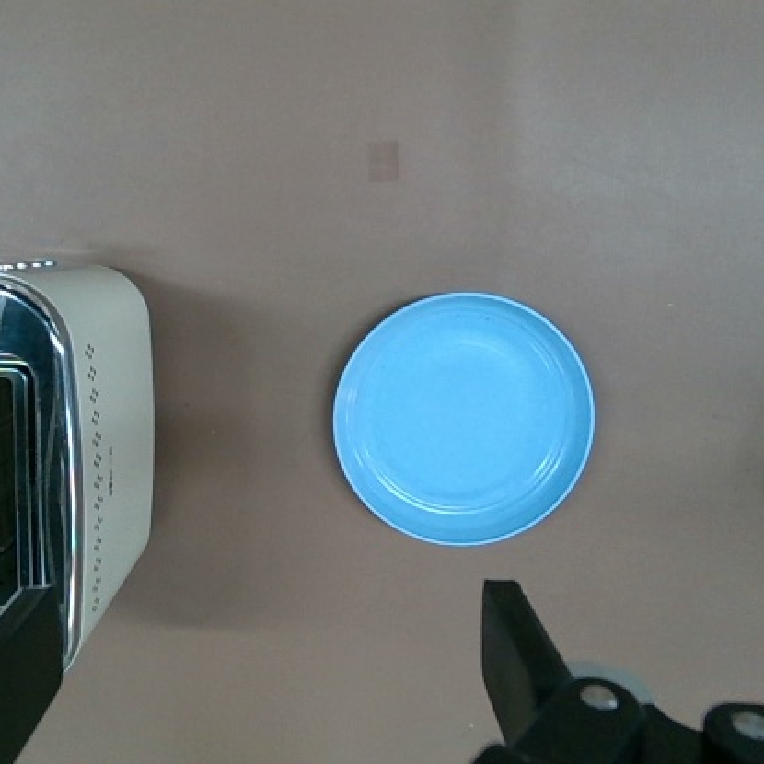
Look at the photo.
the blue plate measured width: 0.200 m
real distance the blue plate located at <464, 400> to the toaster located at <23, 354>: 0.328 m
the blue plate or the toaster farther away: the blue plate
